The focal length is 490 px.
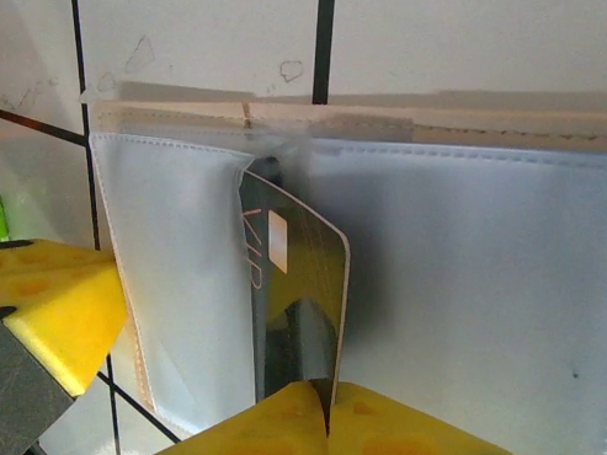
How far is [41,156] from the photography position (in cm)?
19.4

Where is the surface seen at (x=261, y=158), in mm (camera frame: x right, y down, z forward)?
(-9, -15, 108)

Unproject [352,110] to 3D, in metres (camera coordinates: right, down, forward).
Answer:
(0.010, -0.023, 0.094)

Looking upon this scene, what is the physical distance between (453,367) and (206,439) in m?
0.05

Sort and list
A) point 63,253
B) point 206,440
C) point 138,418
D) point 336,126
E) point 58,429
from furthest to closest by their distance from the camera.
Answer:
point 58,429 → point 138,418 → point 63,253 → point 336,126 → point 206,440

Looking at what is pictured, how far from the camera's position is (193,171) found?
0.12 meters

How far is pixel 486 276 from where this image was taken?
3.25 inches

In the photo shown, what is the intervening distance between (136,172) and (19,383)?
6.8 cm

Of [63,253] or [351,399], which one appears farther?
[63,253]

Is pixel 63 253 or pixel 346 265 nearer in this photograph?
pixel 346 265

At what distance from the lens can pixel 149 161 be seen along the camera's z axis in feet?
0.45

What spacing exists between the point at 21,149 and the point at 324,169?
6.42 inches

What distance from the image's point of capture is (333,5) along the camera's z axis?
0.09m

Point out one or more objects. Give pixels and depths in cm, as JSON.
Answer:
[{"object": "dark card", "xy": [297, 289], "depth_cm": 9.8}]

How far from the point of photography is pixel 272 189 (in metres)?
0.10

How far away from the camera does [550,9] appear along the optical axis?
6.8 cm

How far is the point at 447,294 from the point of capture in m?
0.09

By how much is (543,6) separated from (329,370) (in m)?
0.07
